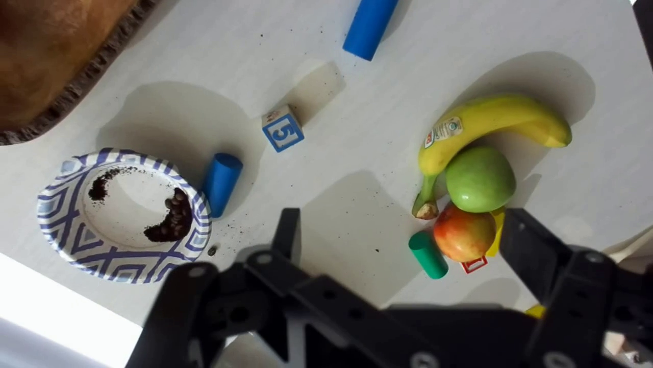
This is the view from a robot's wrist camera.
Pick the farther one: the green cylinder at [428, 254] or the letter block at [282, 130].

The farther one is the green cylinder.

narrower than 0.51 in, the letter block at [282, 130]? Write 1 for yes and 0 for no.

0

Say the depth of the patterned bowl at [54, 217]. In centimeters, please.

Depth: 34.6 cm.

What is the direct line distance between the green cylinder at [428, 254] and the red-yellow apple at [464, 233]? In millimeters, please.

67 mm or so.

